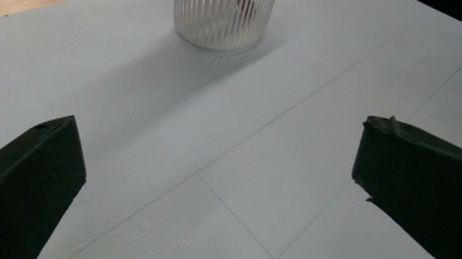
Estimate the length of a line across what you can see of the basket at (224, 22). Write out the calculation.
Physical size: about 11.3 cm
Opposite edges: (175, 25), (267, 25)
Size in the image = 267 - 175 = 92 px
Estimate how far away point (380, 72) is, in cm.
35.6
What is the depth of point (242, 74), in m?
0.317
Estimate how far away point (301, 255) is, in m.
0.208
